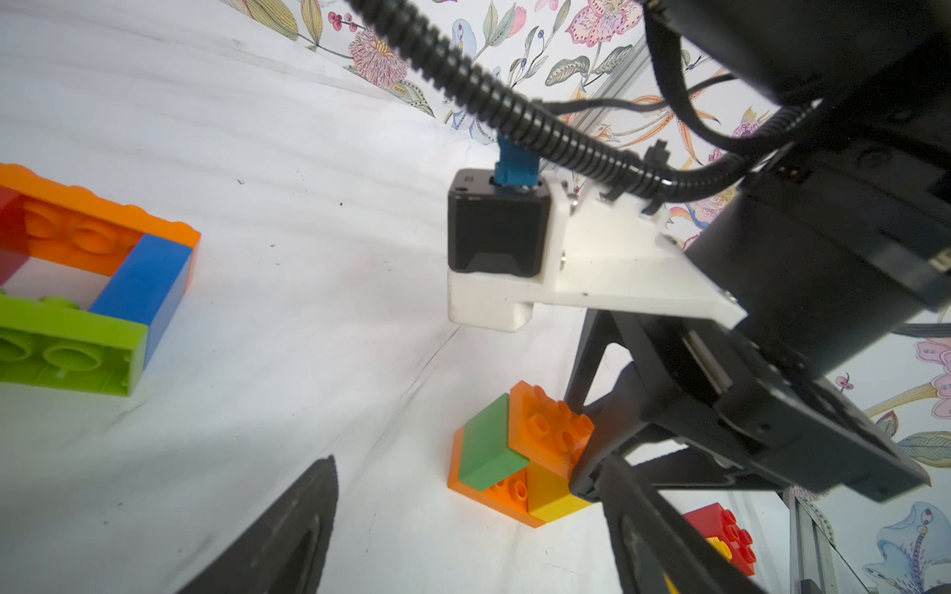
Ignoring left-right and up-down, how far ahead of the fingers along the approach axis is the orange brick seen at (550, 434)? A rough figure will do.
0.04 m

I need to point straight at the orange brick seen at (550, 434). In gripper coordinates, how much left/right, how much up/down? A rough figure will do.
right: 0.04 m; down: 0.03 m

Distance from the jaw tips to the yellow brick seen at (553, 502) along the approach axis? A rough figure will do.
0.04 m

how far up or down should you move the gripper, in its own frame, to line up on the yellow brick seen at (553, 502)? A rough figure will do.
down: 0.08 m

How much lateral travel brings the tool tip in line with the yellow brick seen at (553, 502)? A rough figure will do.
right: 0.04 m

